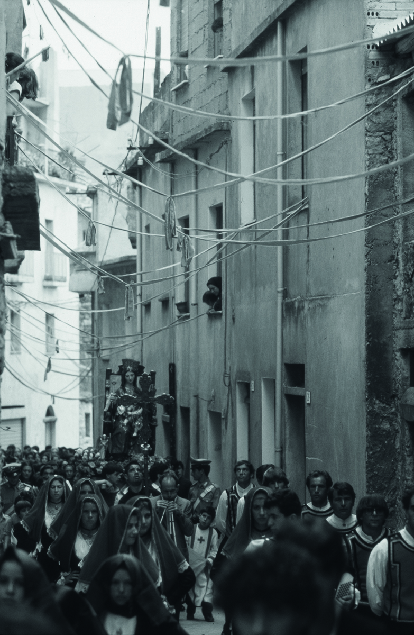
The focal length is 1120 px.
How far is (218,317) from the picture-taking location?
18547mm

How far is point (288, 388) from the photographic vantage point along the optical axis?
14320 mm

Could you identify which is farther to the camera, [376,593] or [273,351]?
[273,351]

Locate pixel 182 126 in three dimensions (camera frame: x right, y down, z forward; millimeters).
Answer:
(-464, -3573, 20875)

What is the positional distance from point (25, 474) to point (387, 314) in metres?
7.48

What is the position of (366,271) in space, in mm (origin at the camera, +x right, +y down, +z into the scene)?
(1629, -473, 11430)

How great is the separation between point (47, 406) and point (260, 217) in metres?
24.7

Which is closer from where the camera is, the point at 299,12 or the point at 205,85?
the point at 299,12

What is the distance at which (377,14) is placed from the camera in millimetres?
11492

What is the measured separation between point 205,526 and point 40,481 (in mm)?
3646

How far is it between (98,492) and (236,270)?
25.3 feet

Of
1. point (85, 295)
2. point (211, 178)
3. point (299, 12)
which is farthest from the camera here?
point (85, 295)

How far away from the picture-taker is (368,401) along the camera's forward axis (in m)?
11.3

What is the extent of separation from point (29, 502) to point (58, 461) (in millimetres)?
6501

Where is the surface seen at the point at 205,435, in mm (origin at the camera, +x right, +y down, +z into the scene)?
(-18, 2058, 19453)

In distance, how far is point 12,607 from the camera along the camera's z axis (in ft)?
14.6

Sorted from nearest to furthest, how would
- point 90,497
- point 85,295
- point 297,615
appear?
point 297,615 → point 90,497 → point 85,295

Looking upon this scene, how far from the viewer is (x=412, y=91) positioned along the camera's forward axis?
10.9m

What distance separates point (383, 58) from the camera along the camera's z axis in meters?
11.4

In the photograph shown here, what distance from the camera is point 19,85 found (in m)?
11.8

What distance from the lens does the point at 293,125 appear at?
14.3 meters

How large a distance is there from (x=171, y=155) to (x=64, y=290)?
20.2 metres
